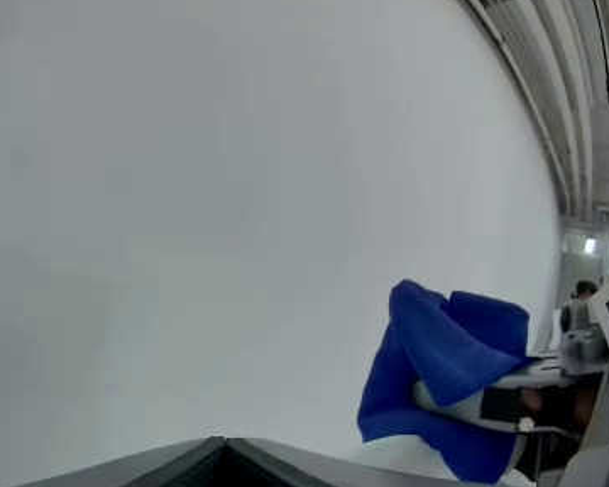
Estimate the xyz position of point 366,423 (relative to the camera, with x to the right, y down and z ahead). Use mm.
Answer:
(56, 132, 171)

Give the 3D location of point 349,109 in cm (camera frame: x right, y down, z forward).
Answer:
(9.9, -27.1, 53.7)

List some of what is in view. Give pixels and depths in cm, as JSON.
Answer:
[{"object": "cloth", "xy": [444, 384], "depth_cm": 13.8}]

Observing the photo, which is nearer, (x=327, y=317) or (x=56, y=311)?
(x=56, y=311)

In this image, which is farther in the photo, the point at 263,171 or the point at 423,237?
the point at 423,237

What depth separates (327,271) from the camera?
0.48 m

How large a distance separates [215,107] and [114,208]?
213 mm

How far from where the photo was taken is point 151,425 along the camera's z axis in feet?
0.91

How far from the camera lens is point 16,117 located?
0.20m

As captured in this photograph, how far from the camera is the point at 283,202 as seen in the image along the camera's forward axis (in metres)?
0.43

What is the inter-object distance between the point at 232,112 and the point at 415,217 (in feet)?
1.53

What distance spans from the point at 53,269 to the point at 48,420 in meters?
0.23

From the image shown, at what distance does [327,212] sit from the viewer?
1.588 ft

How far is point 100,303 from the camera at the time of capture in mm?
255

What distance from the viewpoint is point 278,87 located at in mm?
437

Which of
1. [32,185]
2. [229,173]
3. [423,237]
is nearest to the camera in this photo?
[32,185]

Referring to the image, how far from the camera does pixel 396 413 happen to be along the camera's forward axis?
6.44 inches

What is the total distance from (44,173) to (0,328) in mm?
222
